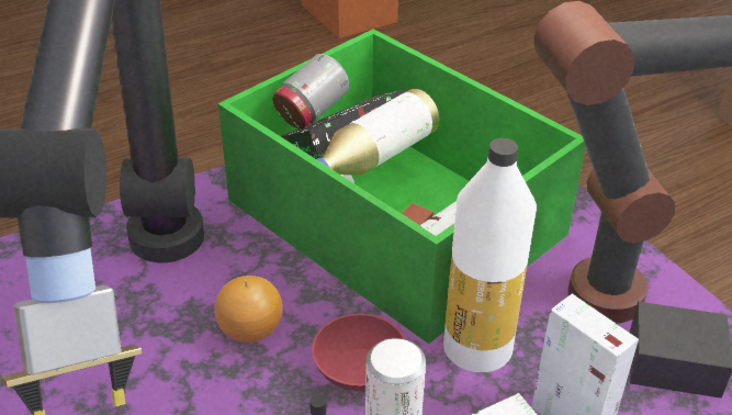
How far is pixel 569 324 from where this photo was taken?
1.00 m

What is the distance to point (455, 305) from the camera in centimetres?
111.5

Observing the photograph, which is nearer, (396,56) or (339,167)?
(339,167)

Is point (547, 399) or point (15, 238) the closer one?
point (547, 399)

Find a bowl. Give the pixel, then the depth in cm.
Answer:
[350,347], 118.4 cm

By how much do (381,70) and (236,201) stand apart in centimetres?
30.8

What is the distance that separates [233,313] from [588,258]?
0.48 metres

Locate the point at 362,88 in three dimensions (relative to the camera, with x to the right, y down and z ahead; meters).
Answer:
(-0.005, -0.188, 1.502)

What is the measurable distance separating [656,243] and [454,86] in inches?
50.69

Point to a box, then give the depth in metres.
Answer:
(680,349), 1.118 metres

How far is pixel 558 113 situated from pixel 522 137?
1.66 m

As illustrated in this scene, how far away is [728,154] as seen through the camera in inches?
109.17

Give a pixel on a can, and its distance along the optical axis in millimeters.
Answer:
(394, 402), 841 millimeters

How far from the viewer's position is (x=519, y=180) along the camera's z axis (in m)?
1.01

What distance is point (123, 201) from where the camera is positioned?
1.25m

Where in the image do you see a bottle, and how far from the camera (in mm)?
(381, 134), 1285 mm

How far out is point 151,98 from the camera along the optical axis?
1185mm

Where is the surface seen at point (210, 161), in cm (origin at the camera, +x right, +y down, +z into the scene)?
(-44.2, -12.9, 271.4)

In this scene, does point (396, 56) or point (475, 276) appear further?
point (396, 56)

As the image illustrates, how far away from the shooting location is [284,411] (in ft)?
3.66

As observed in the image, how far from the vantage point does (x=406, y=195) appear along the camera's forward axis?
4.662 ft
